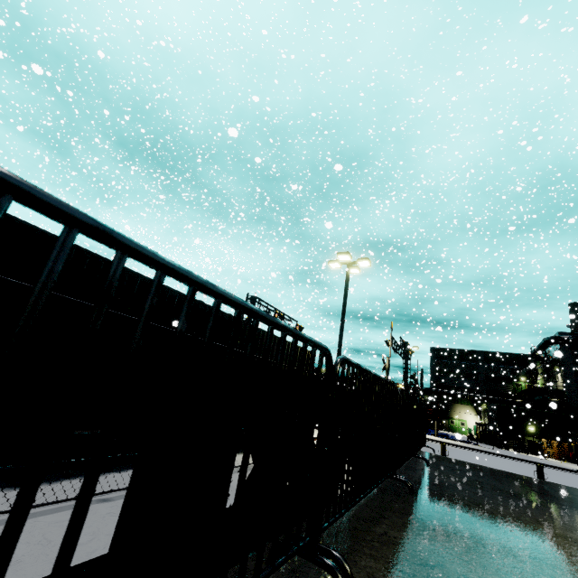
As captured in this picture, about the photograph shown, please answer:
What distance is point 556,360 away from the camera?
39.1 metres

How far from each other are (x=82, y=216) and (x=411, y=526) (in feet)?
8.68

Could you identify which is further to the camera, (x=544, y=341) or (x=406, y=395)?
(x=544, y=341)

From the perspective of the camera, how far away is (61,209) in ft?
1.57

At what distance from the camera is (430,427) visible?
46375mm

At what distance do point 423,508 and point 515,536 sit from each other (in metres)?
0.63

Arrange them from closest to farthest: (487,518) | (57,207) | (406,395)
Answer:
1. (57,207)
2. (487,518)
3. (406,395)

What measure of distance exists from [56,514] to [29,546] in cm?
88

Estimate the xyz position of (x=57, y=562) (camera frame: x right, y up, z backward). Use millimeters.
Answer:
(-382, -451, -477)

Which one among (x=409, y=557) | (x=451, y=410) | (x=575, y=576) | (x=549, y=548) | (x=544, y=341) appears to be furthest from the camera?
(x=451, y=410)

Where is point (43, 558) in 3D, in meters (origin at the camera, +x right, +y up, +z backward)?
(-2.87, -3.15, -3.38)

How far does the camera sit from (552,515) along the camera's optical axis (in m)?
2.96

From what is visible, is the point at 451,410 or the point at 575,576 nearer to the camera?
the point at 575,576

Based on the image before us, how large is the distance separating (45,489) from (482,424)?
166 feet

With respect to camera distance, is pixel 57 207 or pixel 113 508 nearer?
pixel 57 207

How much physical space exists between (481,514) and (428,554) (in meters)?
1.38

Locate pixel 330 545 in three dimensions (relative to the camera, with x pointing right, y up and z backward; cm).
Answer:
(23, -139, -157)

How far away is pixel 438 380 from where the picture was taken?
5550cm

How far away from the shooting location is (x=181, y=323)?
693 millimetres

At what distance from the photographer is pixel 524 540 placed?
2137 mm

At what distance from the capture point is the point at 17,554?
336 cm

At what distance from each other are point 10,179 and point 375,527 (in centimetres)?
246

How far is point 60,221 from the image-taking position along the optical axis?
1.60 feet
